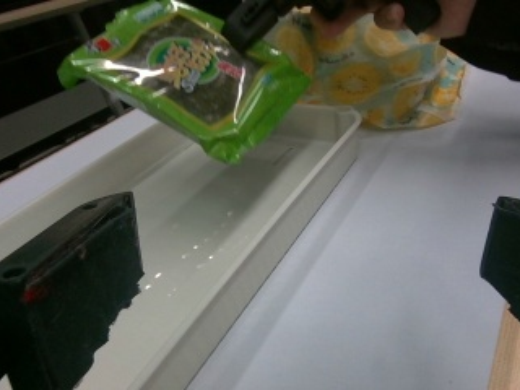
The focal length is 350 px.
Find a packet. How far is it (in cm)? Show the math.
Location: (161, 60)
Edge pixels: (102, 34), (280, 119)
Span in pixels = √((280 - 102)² + (119 - 34)²) = 197 px
True span ≈ 14.3 cm
Depth = focal length × true span / span in pixels = 350 × 14.3 / 197 = 25.4 cm
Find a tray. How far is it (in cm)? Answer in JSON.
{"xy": [223, 215], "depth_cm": 28.6}
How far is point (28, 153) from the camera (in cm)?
176.3
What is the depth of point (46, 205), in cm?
29.0
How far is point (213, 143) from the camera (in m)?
0.222
